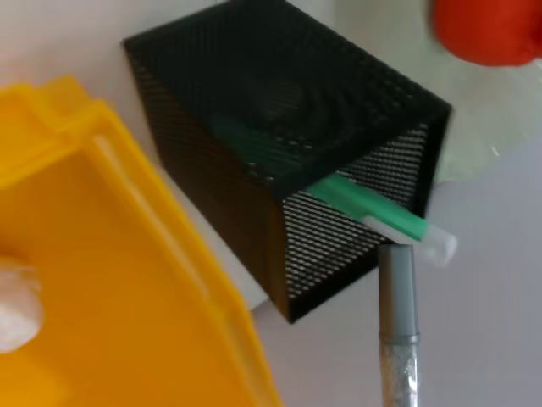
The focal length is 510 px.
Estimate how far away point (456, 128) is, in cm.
34.7
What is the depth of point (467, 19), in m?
0.283
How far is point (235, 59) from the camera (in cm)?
19.3
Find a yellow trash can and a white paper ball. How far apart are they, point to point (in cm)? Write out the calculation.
Yellow trash can: at (111, 297), depth: about 28.8 cm
White paper ball: at (11, 309), depth: about 20.8 cm
Offset across the image: about 1.7 cm
Depth offset = 28.8 - 20.8 = 8.0 cm
Straight-line distance = sqrt(offset across the image^2 + depth offset^2) = sqrt(1.7^2 + 8.0^2) = 8.2 cm
